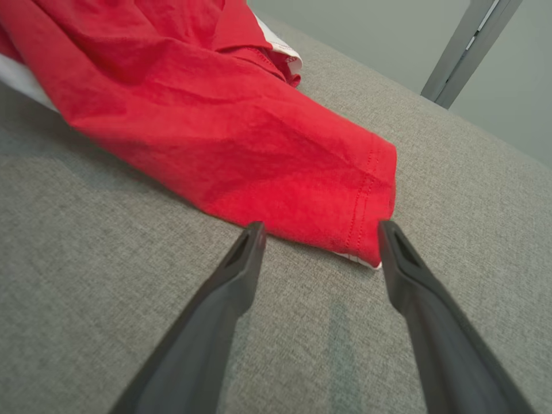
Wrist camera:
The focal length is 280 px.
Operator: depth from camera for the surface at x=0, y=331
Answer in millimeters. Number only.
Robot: 113
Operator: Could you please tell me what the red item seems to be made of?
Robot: It seems to be made of woven fabric.
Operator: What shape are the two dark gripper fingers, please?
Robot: Long and tapered
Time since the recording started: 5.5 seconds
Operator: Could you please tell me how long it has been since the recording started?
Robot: 5.5 seconds
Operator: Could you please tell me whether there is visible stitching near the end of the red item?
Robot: Yes, there is.
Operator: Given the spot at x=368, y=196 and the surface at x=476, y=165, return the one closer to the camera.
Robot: spot at x=368, y=196
